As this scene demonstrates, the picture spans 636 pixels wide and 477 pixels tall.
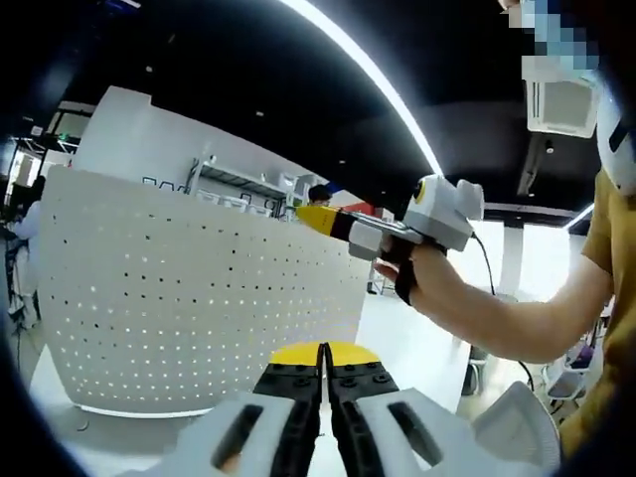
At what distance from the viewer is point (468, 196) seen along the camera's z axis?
0.526 ft

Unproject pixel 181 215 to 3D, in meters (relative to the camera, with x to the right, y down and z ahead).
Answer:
(-0.181, -0.036, 0.227)

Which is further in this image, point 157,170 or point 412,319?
point 157,170

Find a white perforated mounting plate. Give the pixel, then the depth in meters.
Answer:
(200,308), 0.253 meters

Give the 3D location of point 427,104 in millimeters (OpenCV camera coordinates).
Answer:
(1193, -1546, 1754)

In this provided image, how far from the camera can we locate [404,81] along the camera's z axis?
5.004 ft

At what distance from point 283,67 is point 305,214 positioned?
220.7 cm

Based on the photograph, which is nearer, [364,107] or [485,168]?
[364,107]

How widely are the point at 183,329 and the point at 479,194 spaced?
39.7 centimetres

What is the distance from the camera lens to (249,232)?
0.306m

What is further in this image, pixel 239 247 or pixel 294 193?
pixel 294 193

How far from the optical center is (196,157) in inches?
88.64

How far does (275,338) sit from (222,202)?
2072mm

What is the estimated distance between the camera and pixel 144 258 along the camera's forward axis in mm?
193

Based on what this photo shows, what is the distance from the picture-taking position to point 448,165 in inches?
114.64

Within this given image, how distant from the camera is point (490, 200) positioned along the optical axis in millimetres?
3579

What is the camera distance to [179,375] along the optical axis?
219 mm

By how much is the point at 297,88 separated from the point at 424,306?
2.449 m
